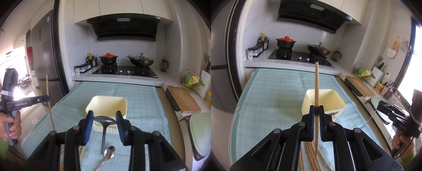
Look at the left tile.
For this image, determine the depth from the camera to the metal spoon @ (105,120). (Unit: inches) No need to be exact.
5 in
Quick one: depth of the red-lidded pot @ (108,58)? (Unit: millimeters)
943 mm
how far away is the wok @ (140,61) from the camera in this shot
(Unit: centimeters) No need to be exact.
78 cm
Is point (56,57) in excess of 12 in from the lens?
yes
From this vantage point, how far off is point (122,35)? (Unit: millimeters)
939 mm
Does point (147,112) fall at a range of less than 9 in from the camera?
no
